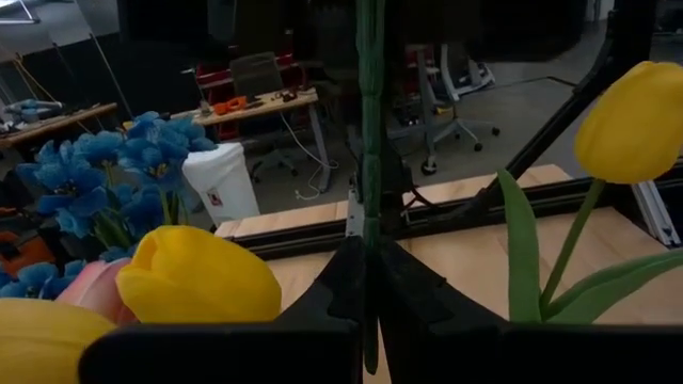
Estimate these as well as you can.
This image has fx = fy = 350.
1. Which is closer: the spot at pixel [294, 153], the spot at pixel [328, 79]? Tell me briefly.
The spot at pixel [328, 79].
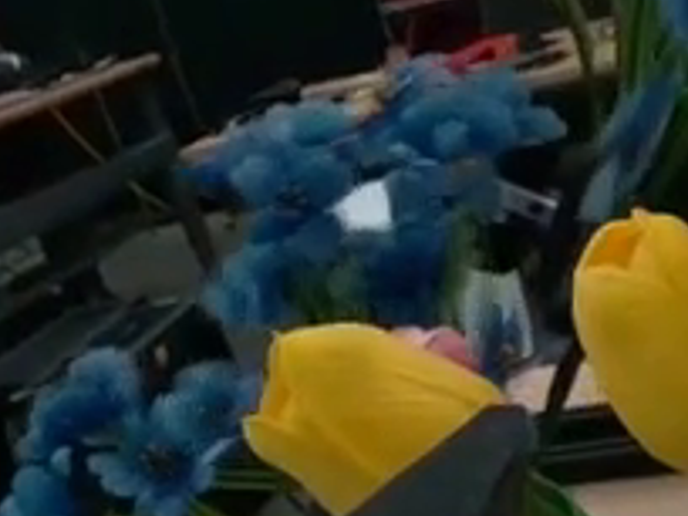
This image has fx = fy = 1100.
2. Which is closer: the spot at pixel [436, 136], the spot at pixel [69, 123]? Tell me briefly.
The spot at pixel [436, 136].
